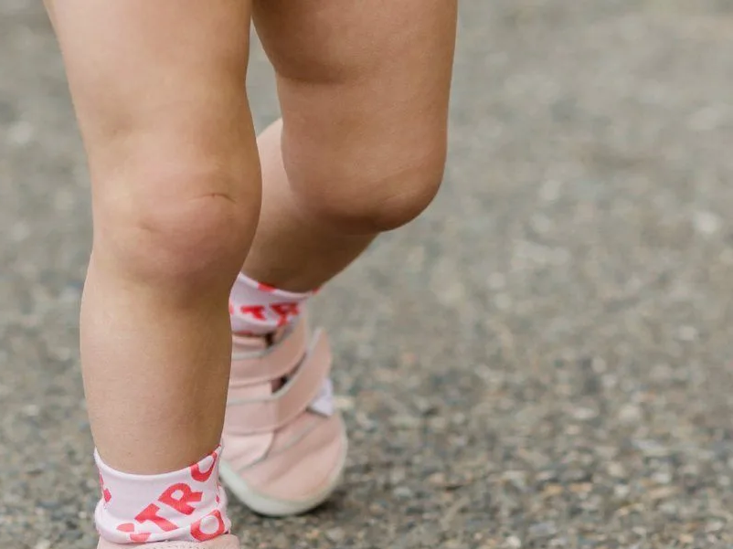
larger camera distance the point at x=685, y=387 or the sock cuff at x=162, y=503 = The point at x=685, y=387
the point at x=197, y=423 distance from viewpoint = 852 millimeters
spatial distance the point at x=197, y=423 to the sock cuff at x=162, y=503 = 35 millimeters
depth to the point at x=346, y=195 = 925 millimeters
